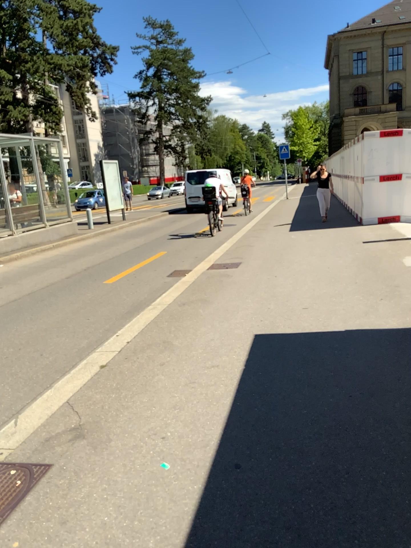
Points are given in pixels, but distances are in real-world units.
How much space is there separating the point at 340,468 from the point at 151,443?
102 cm

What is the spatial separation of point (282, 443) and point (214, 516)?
0.62m

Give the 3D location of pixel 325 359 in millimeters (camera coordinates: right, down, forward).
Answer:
(897, 658, 3410)

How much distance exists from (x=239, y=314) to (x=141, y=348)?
47.6 inches

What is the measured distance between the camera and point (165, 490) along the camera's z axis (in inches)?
84.1

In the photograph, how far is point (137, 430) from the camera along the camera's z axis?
2.68 m

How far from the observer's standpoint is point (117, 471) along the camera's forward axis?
231 centimetres

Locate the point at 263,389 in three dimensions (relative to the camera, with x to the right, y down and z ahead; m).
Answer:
(0.38, 0.78, 3.03)

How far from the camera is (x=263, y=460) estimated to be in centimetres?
229

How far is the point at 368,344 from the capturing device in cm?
365

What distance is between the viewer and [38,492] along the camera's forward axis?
86.4 inches

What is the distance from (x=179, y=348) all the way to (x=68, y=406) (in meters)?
1.13

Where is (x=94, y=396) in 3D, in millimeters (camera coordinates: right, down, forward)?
(-788, 869, 3180)

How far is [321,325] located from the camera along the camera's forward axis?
166 inches

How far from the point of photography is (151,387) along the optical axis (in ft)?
10.6

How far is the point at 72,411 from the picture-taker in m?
3.00

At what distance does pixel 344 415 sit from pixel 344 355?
0.89 meters
